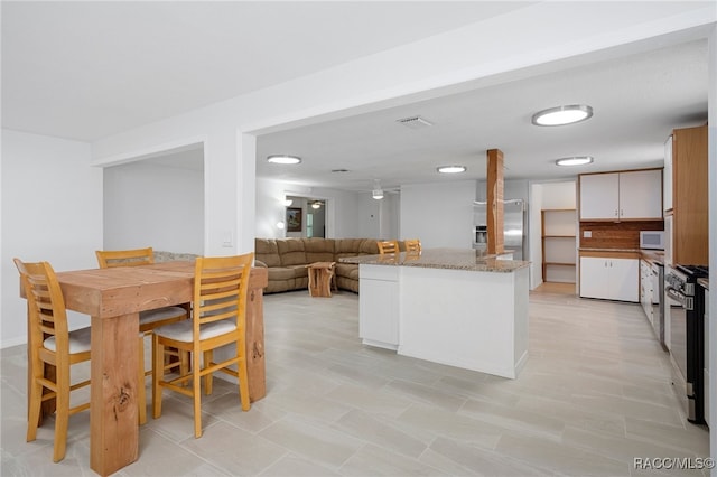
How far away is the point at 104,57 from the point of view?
235 centimetres

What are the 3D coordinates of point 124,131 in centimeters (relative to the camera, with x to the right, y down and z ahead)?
(-253, -116, 406)

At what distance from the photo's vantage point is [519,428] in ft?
7.40

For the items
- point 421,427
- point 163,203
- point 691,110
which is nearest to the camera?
point 421,427

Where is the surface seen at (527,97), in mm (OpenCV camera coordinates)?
(1337, -1115, 2971)

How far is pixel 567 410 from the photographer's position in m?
2.47

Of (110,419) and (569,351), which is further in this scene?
(569,351)

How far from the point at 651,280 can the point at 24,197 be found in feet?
23.0

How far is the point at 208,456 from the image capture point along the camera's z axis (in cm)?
199

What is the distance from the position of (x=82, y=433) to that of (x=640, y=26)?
3.58 metres

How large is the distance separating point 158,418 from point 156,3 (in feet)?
7.79

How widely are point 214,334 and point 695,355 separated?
118 inches

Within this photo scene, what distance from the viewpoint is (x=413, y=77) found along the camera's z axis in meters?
2.18

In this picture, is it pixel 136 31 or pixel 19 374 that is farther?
pixel 19 374

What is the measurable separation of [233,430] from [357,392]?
91 cm

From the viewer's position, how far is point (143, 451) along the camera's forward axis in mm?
2033

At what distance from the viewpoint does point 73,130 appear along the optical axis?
398 cm

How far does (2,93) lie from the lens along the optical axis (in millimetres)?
2938

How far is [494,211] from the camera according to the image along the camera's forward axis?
487cm

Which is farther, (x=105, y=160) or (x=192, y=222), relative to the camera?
(x=192, y=222)

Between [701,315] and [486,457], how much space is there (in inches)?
64.4

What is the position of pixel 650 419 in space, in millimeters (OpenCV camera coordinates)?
(1842, 1142, 2363)

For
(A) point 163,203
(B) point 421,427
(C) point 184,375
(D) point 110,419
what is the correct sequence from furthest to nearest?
(A) point 163,203
(C) point 184,375
(B) point 421,427
(D) point 110,419
